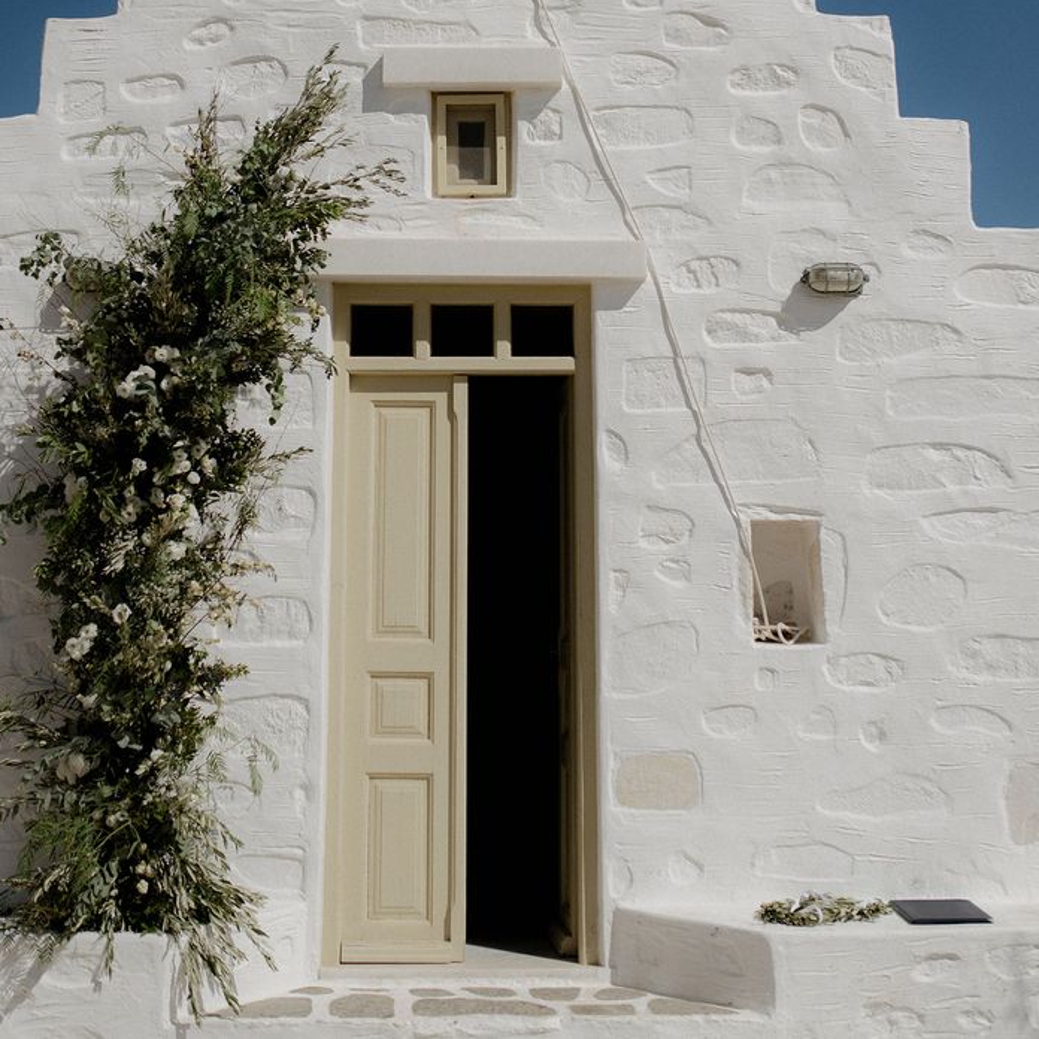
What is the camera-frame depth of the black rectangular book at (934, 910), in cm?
405.1
